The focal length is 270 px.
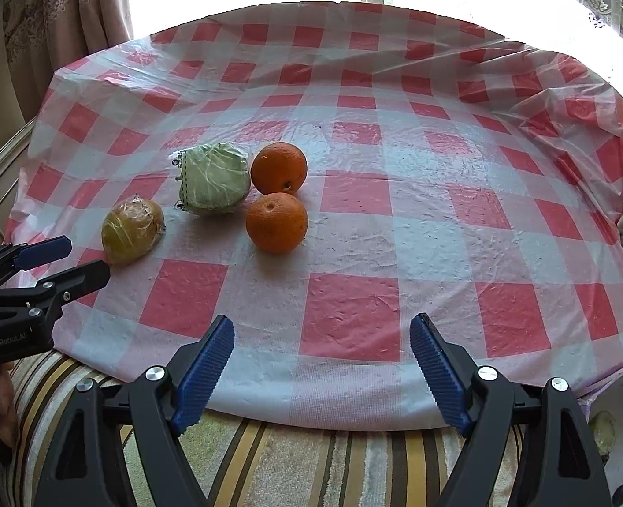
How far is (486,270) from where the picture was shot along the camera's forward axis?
0.17 metres

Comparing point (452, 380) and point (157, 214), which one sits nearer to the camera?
point (452, 380)

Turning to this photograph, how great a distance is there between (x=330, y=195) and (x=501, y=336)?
169mm

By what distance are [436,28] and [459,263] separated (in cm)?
52.5

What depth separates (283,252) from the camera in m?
0.18

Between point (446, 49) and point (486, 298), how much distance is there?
20.06 inches

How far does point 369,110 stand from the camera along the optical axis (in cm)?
33.5

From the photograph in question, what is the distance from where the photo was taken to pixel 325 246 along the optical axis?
188 millimetres

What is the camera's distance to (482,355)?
0.13 metres

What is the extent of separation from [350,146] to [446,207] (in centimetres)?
12.1

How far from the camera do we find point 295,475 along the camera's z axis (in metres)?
0.10

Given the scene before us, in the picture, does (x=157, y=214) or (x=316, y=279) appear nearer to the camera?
(x=316, y=279)

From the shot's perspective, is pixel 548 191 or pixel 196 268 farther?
pixel 548 191

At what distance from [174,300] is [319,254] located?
10.6cm

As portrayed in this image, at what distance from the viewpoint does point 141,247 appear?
185mm

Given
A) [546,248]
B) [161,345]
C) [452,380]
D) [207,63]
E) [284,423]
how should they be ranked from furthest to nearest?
[207,63]
[546,248]
[161,345]
[284,423]
[452,380]

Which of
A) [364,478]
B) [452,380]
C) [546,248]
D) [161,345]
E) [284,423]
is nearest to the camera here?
[452,380]

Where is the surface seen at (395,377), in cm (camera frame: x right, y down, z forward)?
(4.5, 6.7, 13.0)

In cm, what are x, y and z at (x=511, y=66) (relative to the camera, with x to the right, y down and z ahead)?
(35.8, -33.9, 29.9)

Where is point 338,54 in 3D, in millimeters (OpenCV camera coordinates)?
(47, -376, 412)

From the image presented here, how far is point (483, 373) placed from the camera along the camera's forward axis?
2.60 inches

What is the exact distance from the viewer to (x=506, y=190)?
22.4 cm

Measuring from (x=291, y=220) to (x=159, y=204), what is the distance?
15.2 cm
